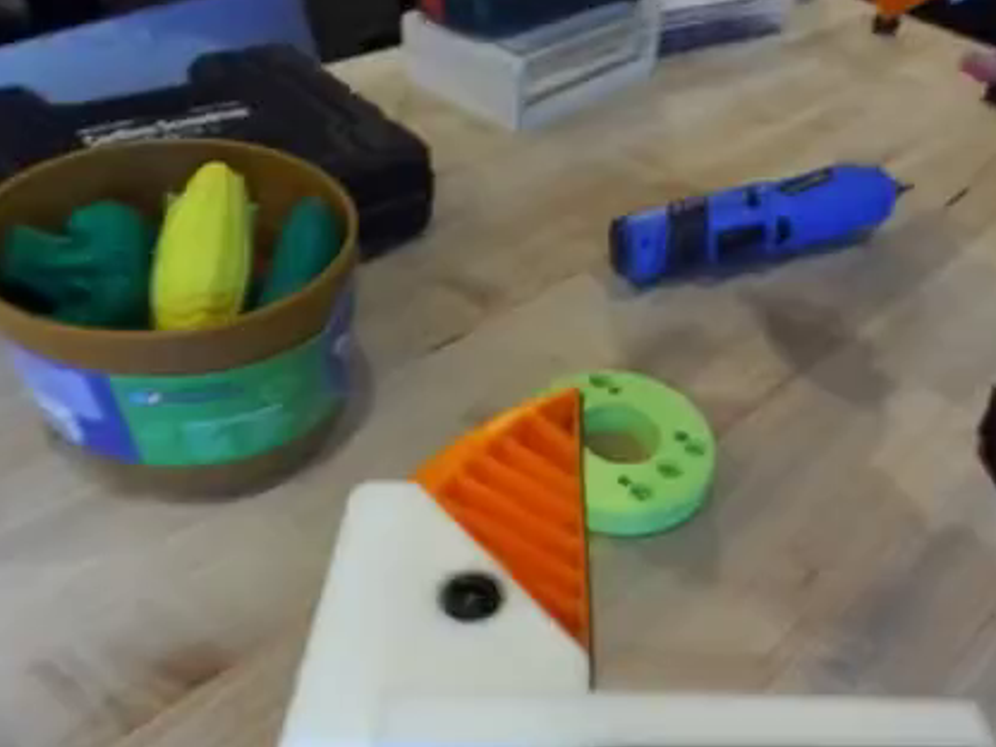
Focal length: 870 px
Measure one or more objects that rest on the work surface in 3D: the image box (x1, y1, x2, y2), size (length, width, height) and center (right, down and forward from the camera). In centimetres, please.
1. green plastic ring: [555, 371, 716, 536]; [8.1, 6.2, 2.1]; [6.3, 3.7, 38.4] cm

